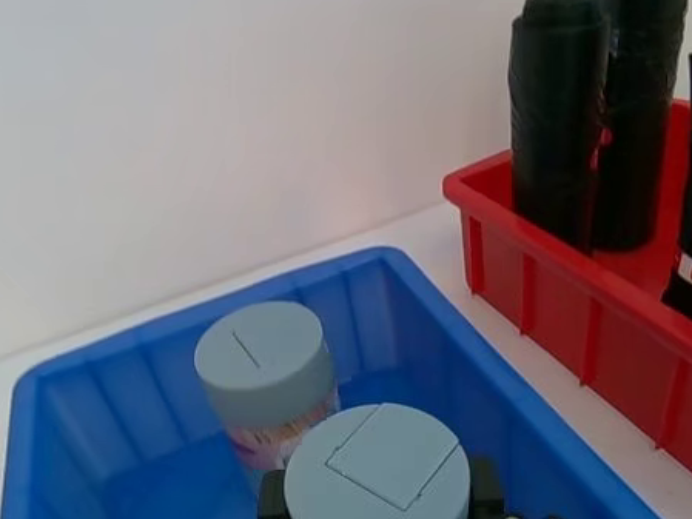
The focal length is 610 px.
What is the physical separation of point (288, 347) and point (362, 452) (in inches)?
2.01

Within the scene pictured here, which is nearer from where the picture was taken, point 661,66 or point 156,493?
point 156,493

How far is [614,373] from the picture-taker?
26.7 cm

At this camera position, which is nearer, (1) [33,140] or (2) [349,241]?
(1) [33,140]

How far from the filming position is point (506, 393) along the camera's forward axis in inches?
7.89

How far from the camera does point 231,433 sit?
8.41 inches

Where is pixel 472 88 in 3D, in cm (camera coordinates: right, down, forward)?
(8.8, -11.8, 42.6)

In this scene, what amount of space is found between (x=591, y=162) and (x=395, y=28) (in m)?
0.161

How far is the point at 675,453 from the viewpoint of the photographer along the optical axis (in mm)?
247

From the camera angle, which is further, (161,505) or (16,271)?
(16,271)

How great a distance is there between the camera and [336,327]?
0.290 m

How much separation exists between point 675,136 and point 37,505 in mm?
390

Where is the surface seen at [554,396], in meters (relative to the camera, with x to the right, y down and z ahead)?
(0.101, 0.066, 0.289)

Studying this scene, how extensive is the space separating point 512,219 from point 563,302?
0.153ft

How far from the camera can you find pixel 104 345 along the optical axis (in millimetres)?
250

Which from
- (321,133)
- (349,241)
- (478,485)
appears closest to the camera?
(478,485)

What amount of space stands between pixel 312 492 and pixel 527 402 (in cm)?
7.6

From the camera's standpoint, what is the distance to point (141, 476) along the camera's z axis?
0.904ft

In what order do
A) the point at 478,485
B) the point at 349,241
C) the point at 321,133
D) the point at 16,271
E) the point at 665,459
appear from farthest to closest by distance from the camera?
the point at 349,241
the point at 321,133
the point at 16,271
the point at 665,459
the point at 478,485

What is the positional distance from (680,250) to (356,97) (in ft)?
0.731

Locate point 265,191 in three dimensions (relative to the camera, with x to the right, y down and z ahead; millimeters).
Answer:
(-52, -43, 396)

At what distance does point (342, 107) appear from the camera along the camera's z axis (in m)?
0.391

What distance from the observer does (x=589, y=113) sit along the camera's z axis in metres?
0.271
